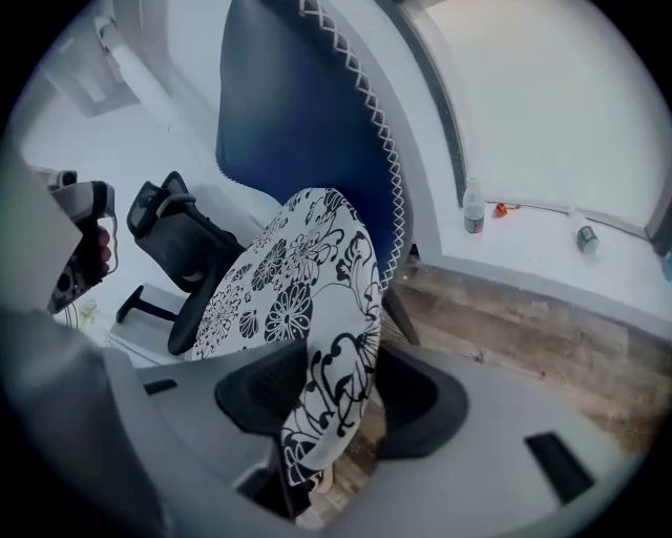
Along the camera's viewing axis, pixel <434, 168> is 39.9 cm out.
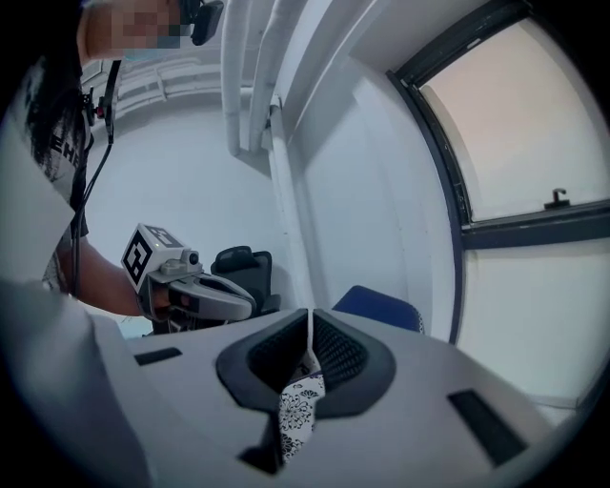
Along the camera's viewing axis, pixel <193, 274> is 18.6 cm out.
